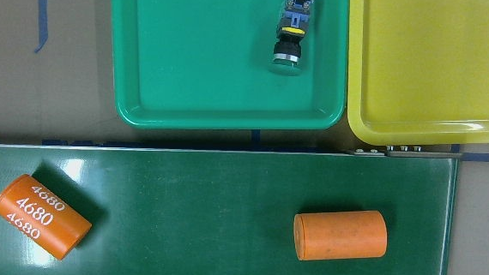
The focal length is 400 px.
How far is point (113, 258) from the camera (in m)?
0.417
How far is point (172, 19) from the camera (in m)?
0.442
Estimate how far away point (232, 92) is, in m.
0.456
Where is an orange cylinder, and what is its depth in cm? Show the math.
Pixel: (27, 203)
Opposite edges: (6, 188), (76, 244)
Size in pixels = √((76 − 6)² + (244 − 188)²) = 90 px
Physical size ≈ 8.5 cm
Depth = focal length × physical size ÷ size in pixels = 400 × 8.5 ÷ 90 = 37.8 cm
